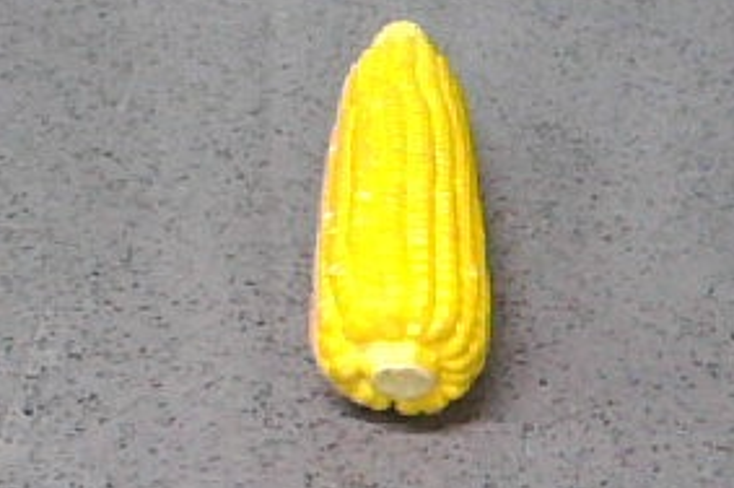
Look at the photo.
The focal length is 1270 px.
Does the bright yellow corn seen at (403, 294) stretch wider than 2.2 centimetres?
yes

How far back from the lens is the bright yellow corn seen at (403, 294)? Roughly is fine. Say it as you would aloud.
thirty-five centimetres

